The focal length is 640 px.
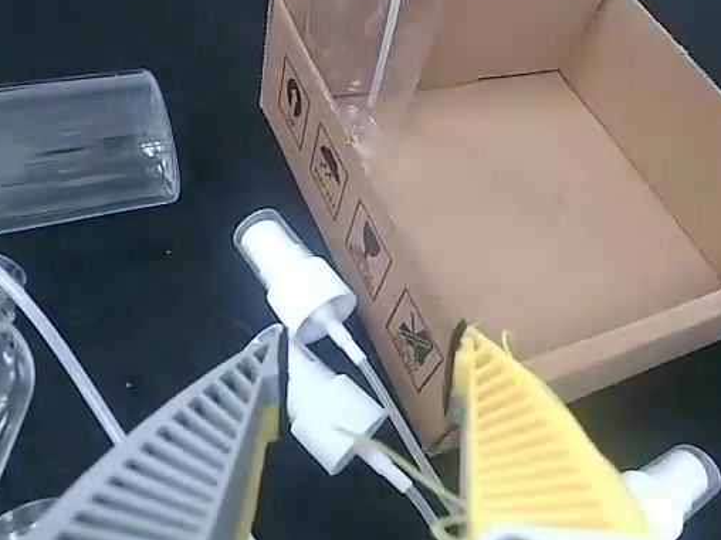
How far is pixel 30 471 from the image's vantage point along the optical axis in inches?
6.81

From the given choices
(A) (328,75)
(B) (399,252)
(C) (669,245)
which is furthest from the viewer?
(C) (669,245)

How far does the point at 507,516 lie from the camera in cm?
8.6

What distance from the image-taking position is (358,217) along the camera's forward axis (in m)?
0.202

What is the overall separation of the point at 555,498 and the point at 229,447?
47mm

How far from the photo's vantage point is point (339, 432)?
18.3cm

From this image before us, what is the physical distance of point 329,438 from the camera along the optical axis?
0.182 m

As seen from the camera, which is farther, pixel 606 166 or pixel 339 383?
pixel 606 166

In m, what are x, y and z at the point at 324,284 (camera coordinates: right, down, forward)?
(-0.012, 0.005, 0.206)

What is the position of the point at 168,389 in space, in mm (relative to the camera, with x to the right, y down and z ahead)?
(-58, 36, 194)

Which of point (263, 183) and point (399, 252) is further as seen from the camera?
point (263, 183)

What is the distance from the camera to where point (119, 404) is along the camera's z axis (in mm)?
188

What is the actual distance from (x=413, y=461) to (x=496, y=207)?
119mm

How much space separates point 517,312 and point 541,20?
0.142 m

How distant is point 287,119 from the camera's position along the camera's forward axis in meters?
0.245

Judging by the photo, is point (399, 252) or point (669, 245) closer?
point (399, 252)

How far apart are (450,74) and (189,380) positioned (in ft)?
0.614

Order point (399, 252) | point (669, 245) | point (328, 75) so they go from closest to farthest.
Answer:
point (399, 252) < point (328, 75) < point (669, 245)

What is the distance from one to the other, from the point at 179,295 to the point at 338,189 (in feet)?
0.207

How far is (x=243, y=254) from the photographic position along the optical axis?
0.730 feet

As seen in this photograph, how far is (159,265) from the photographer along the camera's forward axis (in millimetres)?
218

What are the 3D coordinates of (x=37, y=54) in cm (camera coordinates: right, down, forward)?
(-13.5, -9.0, 27.0)

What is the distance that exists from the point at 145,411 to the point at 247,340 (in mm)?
38
